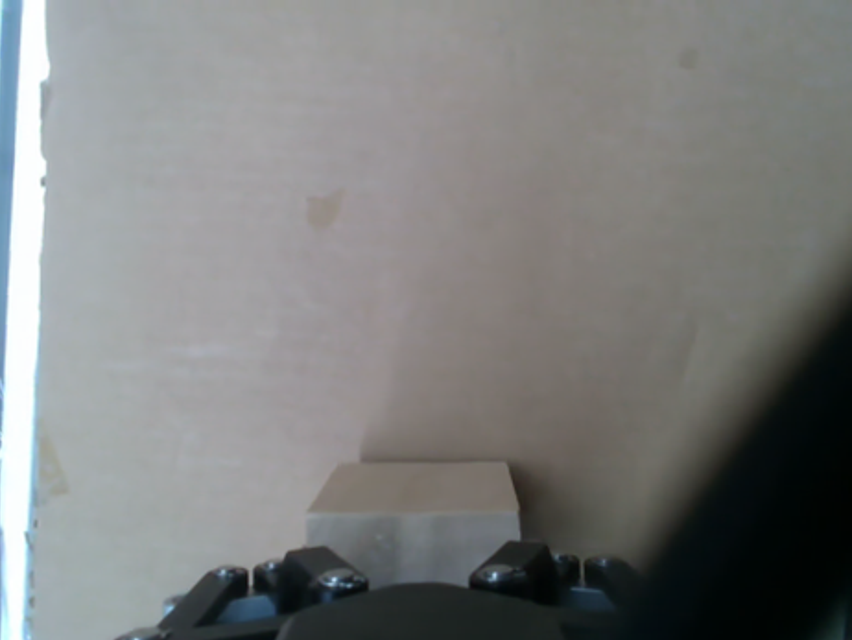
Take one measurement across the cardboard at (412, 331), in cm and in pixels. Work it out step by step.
Actual size ≈ 27.0 cm
Edge pixels: (43, 331), (808, 331)
Apparent size = 808 - 43 = 765 px
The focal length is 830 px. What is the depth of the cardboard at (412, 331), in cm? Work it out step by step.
Depth = focal length · actual size / apparent size = 830 · 27.0 / 765 = 29.3 cm
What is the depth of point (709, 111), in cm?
28.0
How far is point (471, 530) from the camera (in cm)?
18.8
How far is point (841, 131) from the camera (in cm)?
27.7
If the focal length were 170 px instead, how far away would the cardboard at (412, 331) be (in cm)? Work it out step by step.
Depth = focal length · actual size / apparent size = 170 · 27.0 / 765 = 6.0 cm
